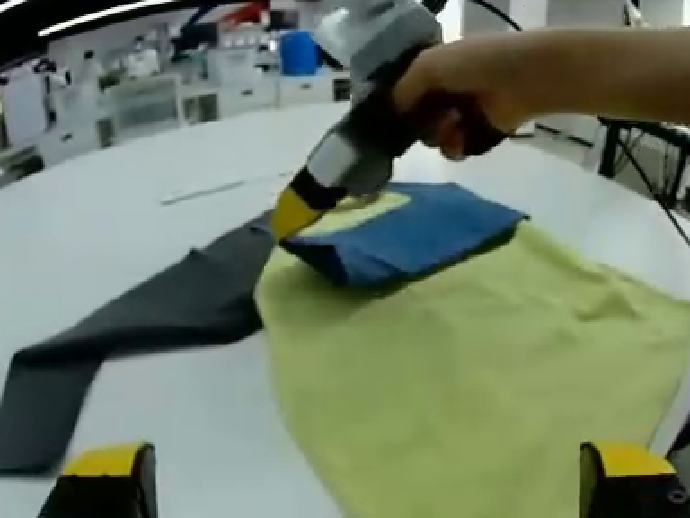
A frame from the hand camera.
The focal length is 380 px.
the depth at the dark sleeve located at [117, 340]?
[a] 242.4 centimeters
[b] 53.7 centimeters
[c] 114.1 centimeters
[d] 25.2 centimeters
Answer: d
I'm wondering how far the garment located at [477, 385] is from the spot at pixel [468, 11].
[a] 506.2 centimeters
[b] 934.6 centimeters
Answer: a
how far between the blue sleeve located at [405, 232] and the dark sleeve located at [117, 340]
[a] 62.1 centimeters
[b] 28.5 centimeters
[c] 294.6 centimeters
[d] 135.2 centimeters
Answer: b
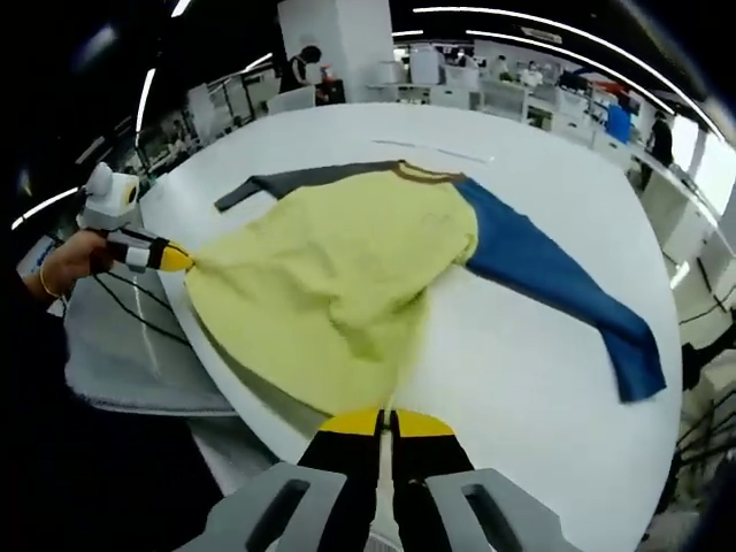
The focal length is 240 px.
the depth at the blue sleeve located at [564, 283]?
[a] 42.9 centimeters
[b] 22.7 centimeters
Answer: b
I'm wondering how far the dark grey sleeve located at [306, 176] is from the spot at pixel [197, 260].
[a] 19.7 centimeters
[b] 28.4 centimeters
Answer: b
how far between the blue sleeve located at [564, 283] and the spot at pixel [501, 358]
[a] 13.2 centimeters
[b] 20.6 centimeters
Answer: a
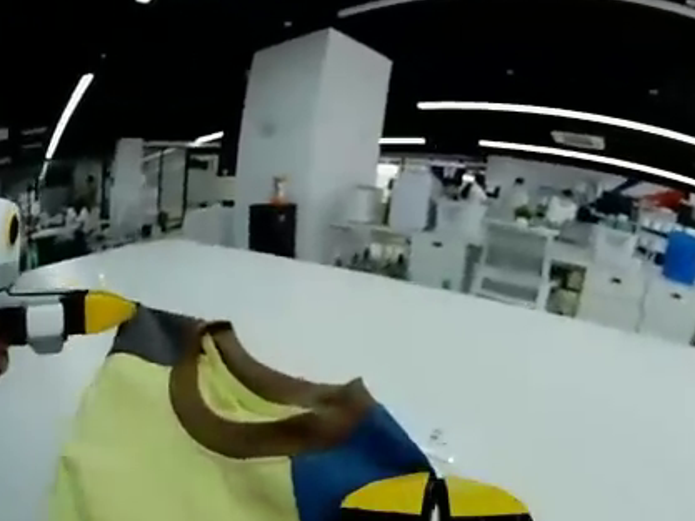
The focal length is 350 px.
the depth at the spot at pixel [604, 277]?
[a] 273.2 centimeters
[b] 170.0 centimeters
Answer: b
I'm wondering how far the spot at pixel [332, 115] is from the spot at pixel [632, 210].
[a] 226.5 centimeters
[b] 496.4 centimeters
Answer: b
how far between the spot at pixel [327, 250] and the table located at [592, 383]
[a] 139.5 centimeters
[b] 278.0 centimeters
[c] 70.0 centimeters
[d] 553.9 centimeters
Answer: b
